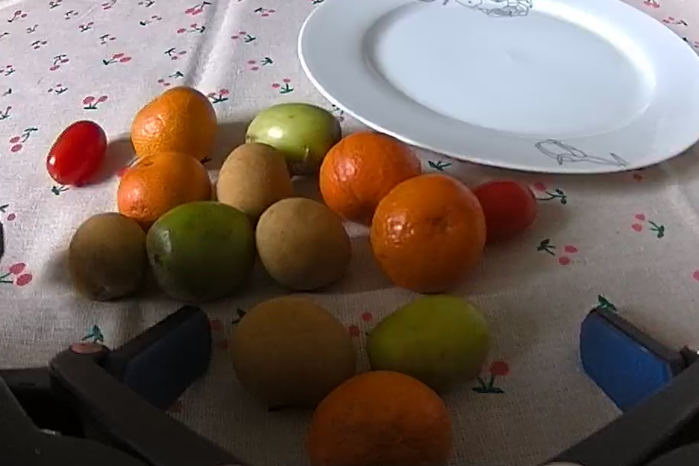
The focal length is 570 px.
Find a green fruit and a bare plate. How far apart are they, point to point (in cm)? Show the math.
Green fruit: pixel (429, 342), depth ~ 13.3 cm
Bare plate: pixel (668, 125), depth ~ 22.1 cm
Difference in the image plane ~ 12.5 cm
Depth difference = 22.1 - 13.3 = 8.8 cm
Distance = sqrt(difference in the image plane**2 + depth difference**2) = sqrt(12.5**2 + 8.8**2) = 15.3 cm
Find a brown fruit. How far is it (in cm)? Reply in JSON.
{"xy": [293, 350], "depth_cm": 12.9}
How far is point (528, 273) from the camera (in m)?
0.172
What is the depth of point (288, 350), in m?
0.129
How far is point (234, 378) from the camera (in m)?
0.142
